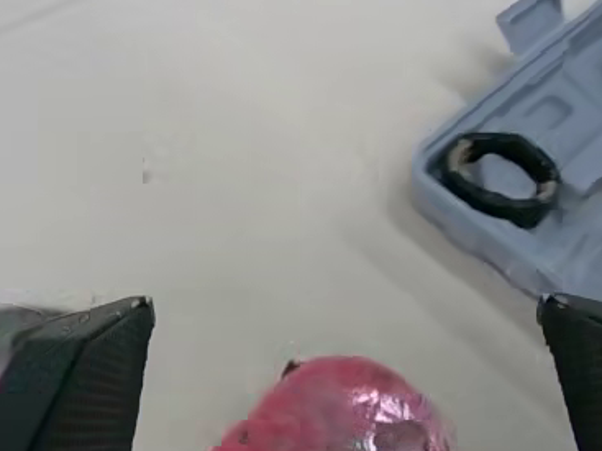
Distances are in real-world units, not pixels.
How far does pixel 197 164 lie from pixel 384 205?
0.07m

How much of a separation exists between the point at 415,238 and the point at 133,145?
0.391 feet

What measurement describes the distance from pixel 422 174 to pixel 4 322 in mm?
146

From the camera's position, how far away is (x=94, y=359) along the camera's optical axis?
0.08 m

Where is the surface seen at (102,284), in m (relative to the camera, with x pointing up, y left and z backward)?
(-0.021, 0.069, -0.222)

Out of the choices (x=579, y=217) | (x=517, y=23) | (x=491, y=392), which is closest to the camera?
(x=491, y=392)

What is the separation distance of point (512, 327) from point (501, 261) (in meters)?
0.02

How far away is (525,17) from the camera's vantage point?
0.27 meters

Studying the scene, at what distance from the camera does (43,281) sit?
0.730 feet

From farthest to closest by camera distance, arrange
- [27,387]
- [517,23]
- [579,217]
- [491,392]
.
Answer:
[517,23]
[579,217]
[491,392]
[27,387]

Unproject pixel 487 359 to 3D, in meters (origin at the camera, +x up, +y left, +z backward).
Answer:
(-0.044, -0.061, -0.210)

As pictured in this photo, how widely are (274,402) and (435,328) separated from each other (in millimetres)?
66

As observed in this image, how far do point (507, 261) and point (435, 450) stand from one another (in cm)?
7.5

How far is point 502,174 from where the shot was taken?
24.6 cm

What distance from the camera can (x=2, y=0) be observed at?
319 mm

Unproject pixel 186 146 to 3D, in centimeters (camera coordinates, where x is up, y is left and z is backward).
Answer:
(3.2, 4.7, -26.3)

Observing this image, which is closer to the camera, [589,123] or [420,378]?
[420,378]

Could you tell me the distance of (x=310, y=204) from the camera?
0.806ft

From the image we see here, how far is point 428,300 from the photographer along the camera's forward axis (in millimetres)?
222

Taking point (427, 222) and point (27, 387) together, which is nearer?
point (27, 387)

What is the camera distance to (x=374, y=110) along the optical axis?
0.915 feet

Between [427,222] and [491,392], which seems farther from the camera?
[427,222]

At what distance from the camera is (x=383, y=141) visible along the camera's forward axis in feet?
0.88
